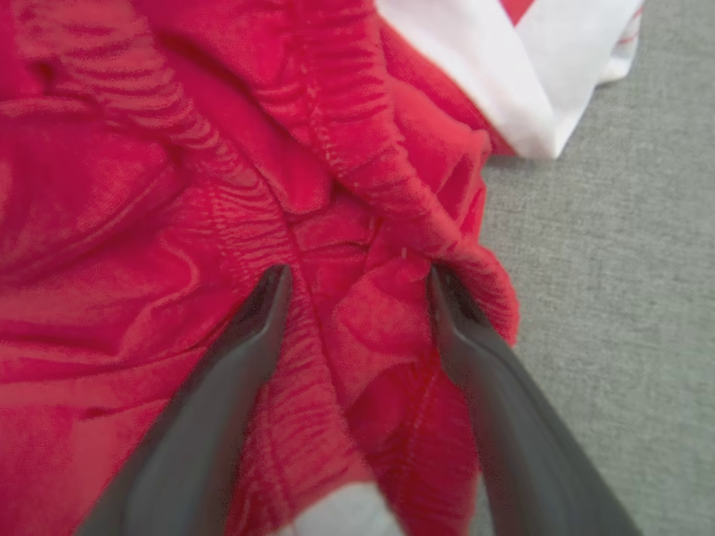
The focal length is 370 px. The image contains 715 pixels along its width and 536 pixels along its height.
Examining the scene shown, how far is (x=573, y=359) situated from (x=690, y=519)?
0.044 m

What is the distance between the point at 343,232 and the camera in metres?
0.094

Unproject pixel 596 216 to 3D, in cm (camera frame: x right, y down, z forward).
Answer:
(6.0, -1.3, 9.1)

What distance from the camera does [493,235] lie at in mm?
92

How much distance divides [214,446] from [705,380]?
4.31 inches

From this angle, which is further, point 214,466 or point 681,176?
point 681,176

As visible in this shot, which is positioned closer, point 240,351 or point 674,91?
point 240,351

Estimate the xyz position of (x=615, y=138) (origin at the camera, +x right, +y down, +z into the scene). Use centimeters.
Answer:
(6.8, -3.4, 9.4)

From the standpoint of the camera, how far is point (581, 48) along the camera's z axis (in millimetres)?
78

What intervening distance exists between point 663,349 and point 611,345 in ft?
0.042

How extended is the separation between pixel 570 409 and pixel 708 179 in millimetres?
70

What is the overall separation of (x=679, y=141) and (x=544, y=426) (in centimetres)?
8.6

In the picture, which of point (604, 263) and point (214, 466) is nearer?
point (214, 466)

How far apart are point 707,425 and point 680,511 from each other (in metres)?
0.021

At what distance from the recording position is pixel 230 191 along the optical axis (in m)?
0.092

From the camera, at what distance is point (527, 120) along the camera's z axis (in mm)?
84

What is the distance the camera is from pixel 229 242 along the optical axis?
3.68 inches

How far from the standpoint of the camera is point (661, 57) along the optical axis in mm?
98

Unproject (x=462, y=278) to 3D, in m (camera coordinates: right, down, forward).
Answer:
(0.026, 0.002, 0.089)

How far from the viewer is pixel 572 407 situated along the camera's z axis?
0.085m

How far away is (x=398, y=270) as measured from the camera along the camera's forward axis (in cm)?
9.2
